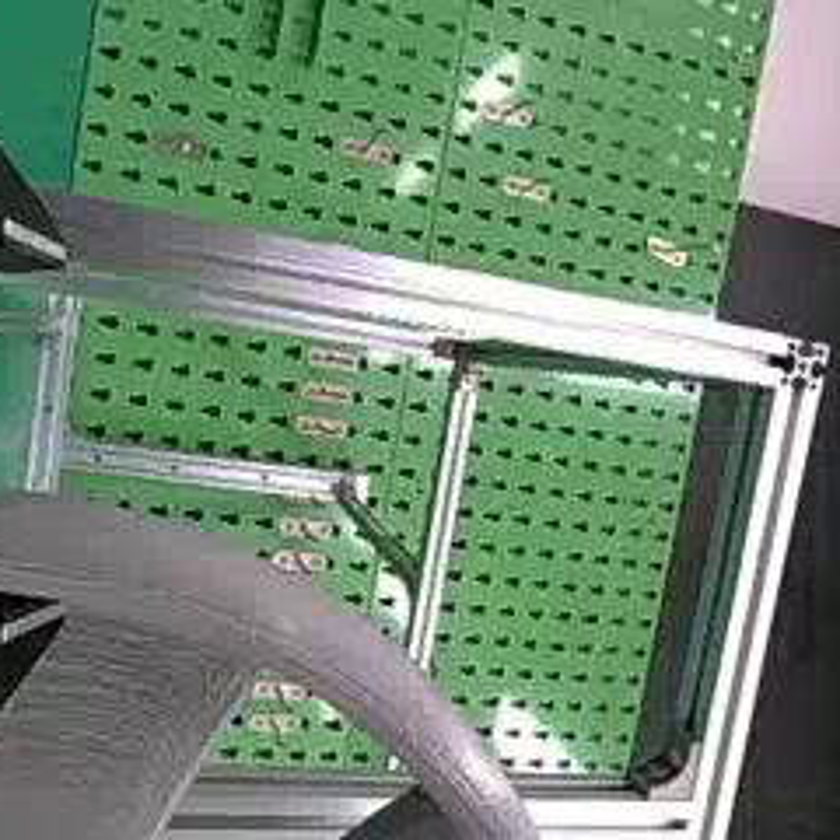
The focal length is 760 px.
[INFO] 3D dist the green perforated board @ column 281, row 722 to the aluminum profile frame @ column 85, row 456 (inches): 19.2
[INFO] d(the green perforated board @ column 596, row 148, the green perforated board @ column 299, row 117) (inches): 18.0
